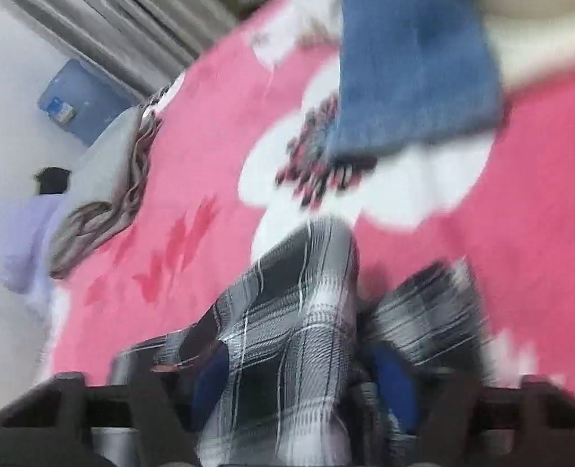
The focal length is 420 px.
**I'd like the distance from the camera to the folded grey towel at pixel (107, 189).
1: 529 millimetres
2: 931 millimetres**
1: 529 millimetres

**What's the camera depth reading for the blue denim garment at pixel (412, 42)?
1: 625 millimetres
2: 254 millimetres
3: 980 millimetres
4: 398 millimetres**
2: 254 millimetres

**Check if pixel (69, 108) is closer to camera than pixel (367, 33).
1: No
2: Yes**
1: No

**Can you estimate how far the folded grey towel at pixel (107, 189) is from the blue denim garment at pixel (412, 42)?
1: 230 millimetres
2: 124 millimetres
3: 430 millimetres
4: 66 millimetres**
3: 430 millimetres

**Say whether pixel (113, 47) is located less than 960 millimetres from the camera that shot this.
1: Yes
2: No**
2: No

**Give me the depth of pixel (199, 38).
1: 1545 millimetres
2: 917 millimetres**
1: 1545 millimetres

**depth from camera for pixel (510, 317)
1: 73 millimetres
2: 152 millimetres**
2: 152 millimetres

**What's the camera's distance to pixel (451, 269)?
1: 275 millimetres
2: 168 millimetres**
2: 168 millimetres

